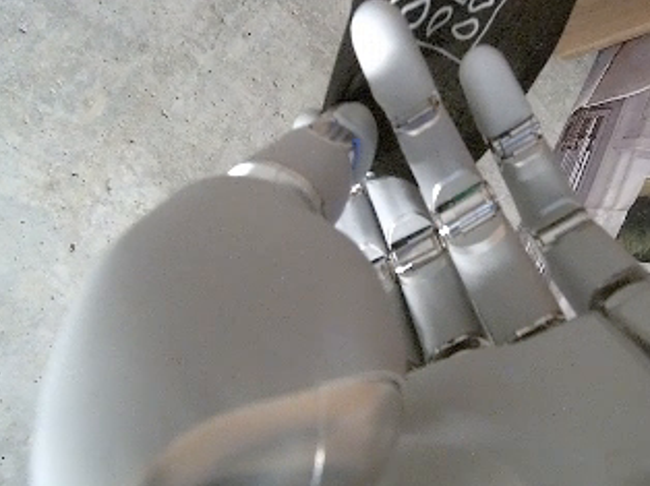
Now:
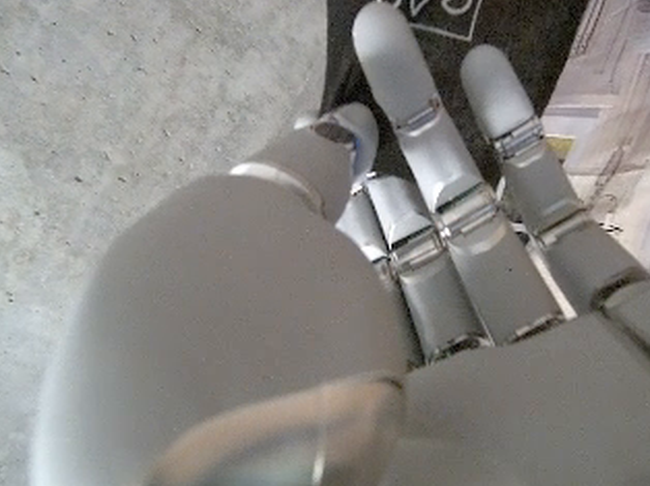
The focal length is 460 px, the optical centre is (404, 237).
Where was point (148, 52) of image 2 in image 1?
[286, 97]
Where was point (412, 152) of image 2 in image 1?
moved
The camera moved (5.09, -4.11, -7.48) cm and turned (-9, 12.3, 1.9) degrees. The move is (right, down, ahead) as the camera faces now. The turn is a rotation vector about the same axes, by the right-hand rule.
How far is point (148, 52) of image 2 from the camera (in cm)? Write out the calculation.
In image 1: (286, 97)
Lens distortion: small, but non-square pixels can throw off triangulation
Depth ≈ 70.9 cm
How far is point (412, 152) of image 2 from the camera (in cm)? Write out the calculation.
In image 1: it moved, so can't triangulate
Depth ≈ 11.9 cm
